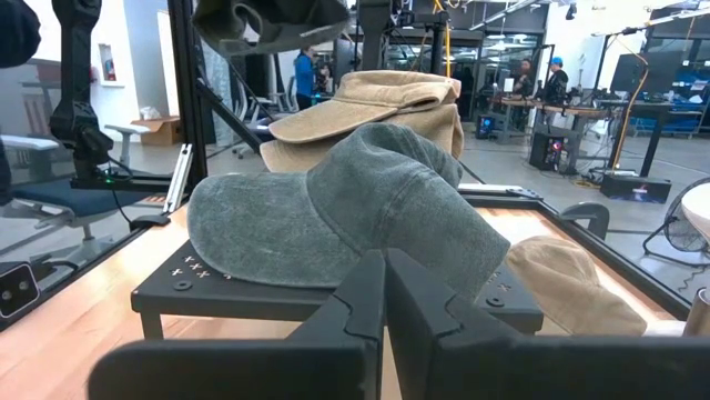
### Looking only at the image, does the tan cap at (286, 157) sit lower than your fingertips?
No.

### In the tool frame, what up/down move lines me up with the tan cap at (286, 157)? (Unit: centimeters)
Down: 2.9 cm.

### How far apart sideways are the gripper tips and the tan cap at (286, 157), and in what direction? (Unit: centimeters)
Left: 7.7 cm.

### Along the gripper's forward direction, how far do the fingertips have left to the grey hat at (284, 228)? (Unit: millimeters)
98 mm.

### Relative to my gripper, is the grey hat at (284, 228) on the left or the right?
Left.

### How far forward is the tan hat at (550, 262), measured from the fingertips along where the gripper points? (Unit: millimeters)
252 mm.

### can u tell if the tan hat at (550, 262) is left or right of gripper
Right.

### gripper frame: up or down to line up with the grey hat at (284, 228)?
Down.

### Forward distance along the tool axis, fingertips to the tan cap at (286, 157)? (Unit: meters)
0.259 m.

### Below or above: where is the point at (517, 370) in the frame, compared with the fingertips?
Below.

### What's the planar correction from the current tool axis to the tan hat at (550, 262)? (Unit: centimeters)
Right: 20.9 cm, down: 14.6 cm.

